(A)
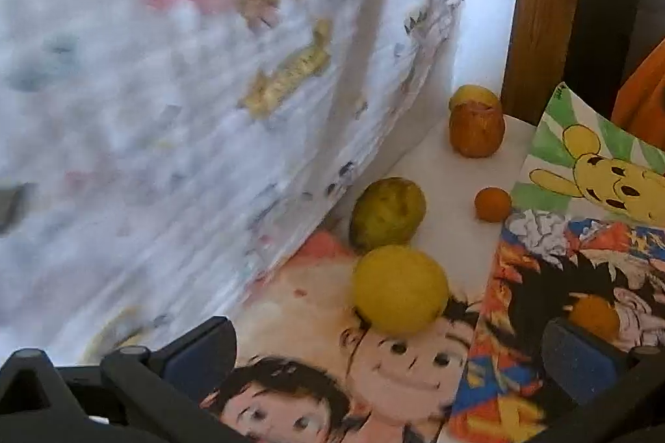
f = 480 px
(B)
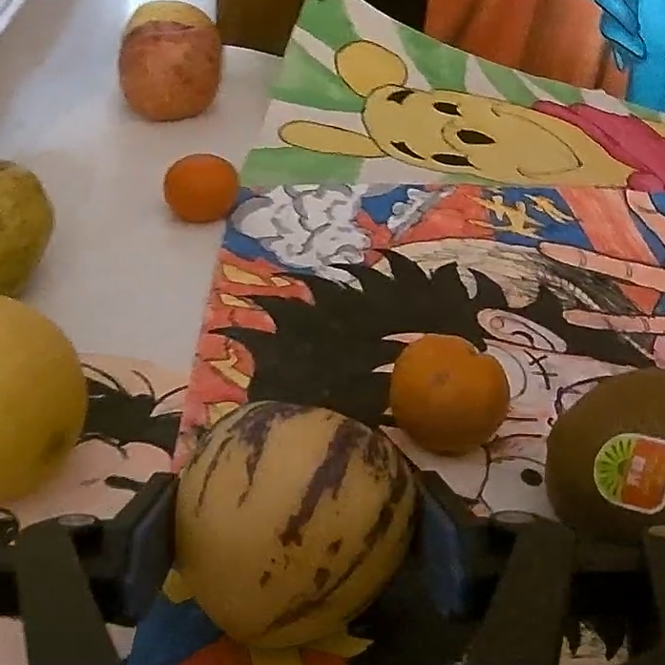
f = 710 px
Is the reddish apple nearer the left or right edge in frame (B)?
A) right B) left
B
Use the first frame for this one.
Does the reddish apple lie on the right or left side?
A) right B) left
A
